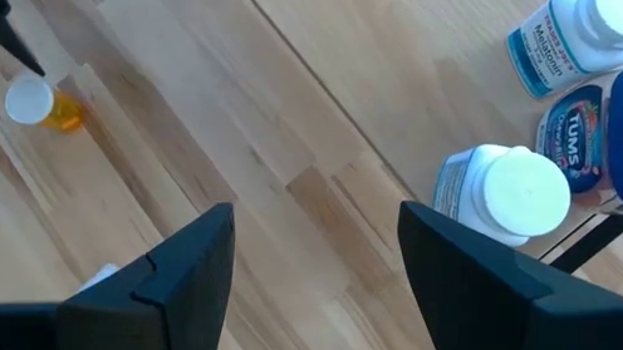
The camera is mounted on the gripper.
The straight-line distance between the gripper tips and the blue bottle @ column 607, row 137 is 175 mm.
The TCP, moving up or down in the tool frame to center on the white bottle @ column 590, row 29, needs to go 41 mm up.
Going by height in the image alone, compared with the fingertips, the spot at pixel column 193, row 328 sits lower.
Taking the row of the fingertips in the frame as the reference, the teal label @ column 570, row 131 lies above it.
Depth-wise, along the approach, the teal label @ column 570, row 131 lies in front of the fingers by 121 mm.
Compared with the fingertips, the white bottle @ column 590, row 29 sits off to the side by 145 mm to the right.
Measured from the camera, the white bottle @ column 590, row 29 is 203 mm away.
